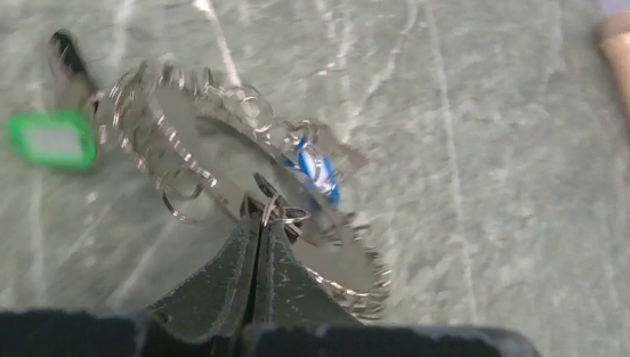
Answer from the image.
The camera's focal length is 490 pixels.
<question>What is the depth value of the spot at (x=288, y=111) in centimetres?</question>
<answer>It's about 30.7 cm away.</answer>
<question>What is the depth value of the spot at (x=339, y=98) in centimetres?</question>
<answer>It's about 33.6 cm away.</answer>
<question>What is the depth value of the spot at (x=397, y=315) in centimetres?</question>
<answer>It's about 31.9 cm away.</answer>
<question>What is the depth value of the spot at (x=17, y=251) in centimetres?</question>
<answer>It's about 20.0 cm away.</answer>
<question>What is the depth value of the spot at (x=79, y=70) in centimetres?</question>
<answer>It's about 22.3 cm away.</answer>
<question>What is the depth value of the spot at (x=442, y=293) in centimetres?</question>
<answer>It's about 34.9 cm away.</answer>
